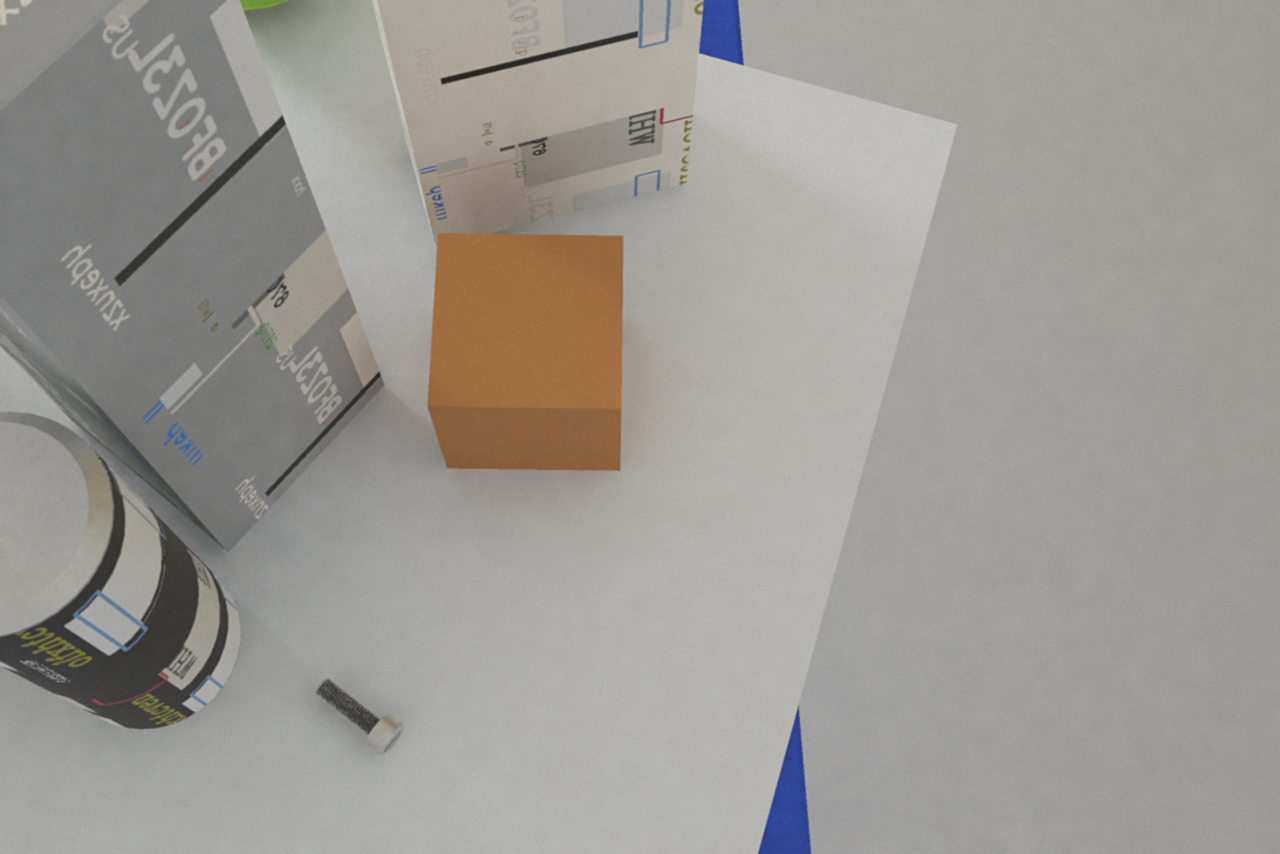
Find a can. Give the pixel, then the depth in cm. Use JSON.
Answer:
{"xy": [102, 587], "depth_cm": 34.3}

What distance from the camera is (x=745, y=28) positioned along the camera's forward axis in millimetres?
1423

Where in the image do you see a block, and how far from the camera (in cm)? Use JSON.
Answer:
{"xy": [527, 351], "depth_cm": 43.7}

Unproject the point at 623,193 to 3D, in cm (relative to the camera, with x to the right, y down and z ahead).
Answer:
(-0.6, -7.9, 51.2)

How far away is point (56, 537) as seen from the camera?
0.334 meters

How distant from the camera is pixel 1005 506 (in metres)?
1.263

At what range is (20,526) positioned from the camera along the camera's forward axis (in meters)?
0.335

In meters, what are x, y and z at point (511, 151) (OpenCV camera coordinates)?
(-0.040, -0.085, 0.466)

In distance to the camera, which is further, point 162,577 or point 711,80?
point 711,80

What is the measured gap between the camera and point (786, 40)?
4.655 feet

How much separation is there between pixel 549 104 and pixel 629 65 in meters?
0.027

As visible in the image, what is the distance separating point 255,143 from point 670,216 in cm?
20.3

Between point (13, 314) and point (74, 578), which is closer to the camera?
point (13, 314)

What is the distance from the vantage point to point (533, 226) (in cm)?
51.3

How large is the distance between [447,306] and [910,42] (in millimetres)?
1078

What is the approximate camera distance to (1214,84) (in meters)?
1.410

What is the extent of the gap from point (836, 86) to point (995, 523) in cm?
43.7

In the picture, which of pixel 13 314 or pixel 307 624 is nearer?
pixel 13 314

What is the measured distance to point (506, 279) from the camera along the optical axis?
445mm
